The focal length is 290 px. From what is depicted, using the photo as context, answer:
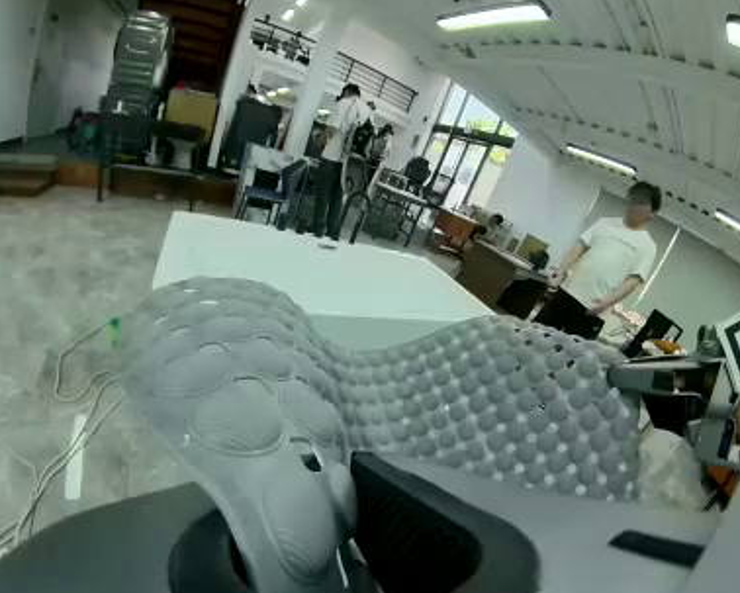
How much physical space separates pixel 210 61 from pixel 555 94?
475.0 centimetres

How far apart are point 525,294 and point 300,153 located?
2.846 m

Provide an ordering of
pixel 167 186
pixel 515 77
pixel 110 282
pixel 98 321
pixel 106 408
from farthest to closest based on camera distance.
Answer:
pixel 515 77
pixel 167 186
pixel 110 282
pixel 98 321
pixel 106 408

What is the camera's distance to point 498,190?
5915 millimetres

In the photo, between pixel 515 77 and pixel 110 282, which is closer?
pixel 110 282

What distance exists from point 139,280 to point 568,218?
6869mm

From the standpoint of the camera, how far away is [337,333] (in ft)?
2.945

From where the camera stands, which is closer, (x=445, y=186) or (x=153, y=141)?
(x=153, y=141)

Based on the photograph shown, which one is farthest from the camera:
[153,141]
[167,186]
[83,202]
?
[167,186]

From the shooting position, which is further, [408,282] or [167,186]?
[167,186]

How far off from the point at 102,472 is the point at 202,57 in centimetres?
500.4

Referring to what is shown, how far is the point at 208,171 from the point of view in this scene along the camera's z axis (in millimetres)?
3038

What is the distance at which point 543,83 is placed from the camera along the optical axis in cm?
303.9

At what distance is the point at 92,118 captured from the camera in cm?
243.3

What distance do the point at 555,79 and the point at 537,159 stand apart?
116.11 inches

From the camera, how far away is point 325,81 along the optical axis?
2.974 meters

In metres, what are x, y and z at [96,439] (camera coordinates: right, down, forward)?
(-0.889, 0.471, 0.675)

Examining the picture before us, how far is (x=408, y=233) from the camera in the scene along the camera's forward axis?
4.688 m

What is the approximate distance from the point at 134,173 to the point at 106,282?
1957mm

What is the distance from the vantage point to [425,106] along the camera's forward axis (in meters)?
5.607

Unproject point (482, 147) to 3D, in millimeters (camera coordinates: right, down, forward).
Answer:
(2380, -3100, 5696)

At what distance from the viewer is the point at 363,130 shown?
2711 mm

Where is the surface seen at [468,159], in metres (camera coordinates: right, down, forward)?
(2.104, -2.877, 5.832)
